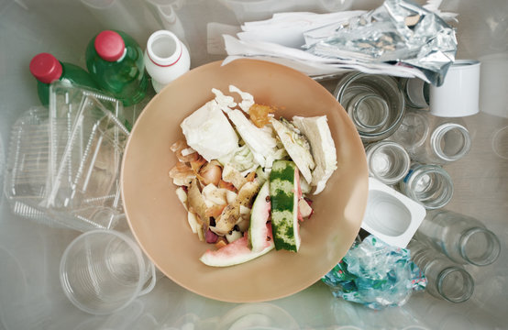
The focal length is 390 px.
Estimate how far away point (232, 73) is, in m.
0.434
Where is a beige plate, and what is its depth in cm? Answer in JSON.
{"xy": [172, 217], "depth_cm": 46.3}
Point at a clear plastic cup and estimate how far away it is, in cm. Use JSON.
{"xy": [104, 271], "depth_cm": 51.1}
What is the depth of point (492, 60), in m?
0.475
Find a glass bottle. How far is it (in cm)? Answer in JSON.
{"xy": [459, 237], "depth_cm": 48.1}
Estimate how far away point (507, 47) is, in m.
0.466
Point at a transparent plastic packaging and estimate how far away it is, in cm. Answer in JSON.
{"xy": [68, 160], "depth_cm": 43.8}
